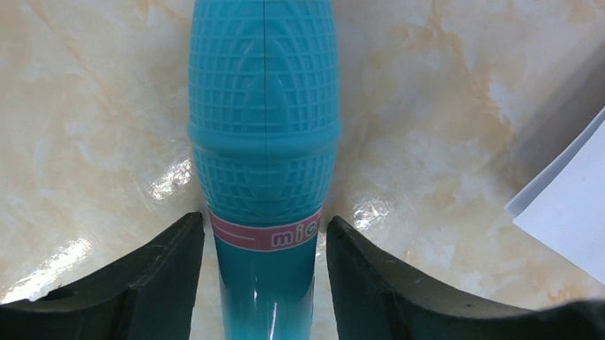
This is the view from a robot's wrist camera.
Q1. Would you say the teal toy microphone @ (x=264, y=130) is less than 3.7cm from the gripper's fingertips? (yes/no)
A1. No

